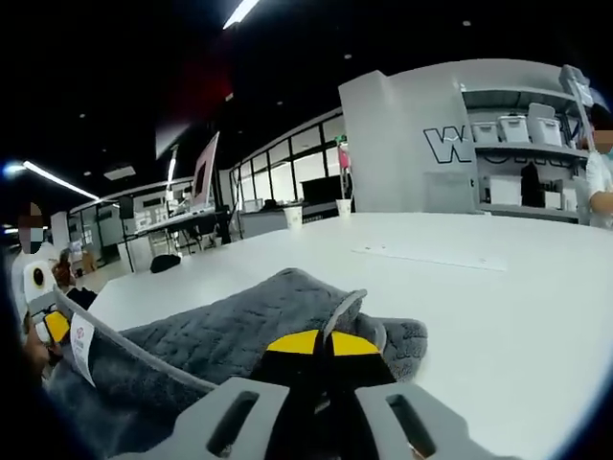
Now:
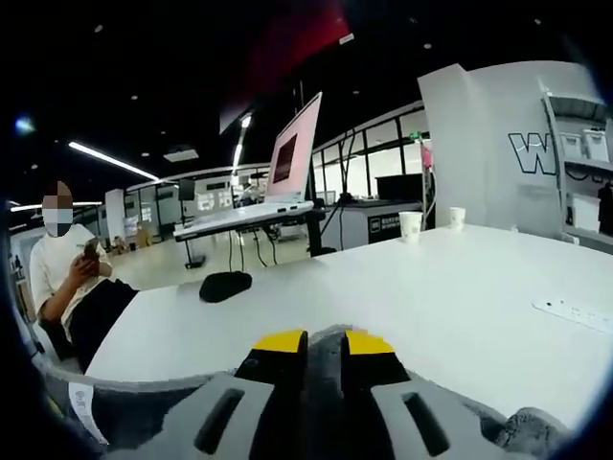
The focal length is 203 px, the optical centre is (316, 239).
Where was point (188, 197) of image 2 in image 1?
[128, 216]
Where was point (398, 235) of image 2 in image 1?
hidden
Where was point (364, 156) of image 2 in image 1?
[290, 163]
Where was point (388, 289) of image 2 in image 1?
[255, 252]
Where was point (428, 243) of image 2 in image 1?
[310, 228]
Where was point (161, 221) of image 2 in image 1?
[103, 243]
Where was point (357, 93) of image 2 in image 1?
[281, 103]
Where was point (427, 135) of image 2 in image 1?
[348, 139]
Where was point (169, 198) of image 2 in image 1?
[108, 219]
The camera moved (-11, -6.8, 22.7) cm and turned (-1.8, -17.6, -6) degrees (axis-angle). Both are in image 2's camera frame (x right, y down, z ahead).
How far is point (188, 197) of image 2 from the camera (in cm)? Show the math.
In image 1: (128, 216)
Lens distortion: too large to triangulate
Depth ≈ 269.7 cm
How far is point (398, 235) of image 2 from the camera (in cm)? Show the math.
In image 1: hidden, so can't triangulate
Depth ≈ 221.2 cm
